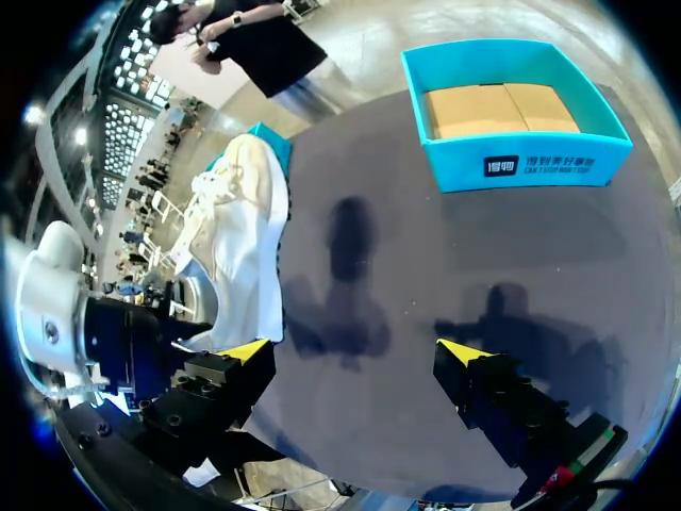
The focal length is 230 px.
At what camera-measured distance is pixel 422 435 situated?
0.301 meters

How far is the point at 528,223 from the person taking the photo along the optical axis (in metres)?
0.285

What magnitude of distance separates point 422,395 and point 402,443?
0.118 m

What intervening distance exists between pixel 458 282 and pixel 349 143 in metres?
0.411

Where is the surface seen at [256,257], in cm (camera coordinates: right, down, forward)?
(-10.7, -0.5, 22.7)

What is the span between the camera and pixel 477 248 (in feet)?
1.071

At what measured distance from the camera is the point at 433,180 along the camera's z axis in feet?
1.255

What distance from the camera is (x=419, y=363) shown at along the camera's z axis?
33.8cm

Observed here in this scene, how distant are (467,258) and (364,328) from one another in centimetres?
22.1

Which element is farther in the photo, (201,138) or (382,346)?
(201,138)

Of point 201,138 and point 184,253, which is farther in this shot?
point 201,138

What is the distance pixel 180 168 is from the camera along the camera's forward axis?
4440 mm

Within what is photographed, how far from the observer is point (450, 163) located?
0.279 metres

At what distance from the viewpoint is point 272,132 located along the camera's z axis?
551mm

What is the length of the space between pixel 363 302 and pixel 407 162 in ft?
0.960

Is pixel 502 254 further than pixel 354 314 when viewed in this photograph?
No

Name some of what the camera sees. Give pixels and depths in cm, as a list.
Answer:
- shoe (250, 228): 22.2 cm

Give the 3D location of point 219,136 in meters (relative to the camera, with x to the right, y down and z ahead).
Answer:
(-2.660, -2.455, 3.295)
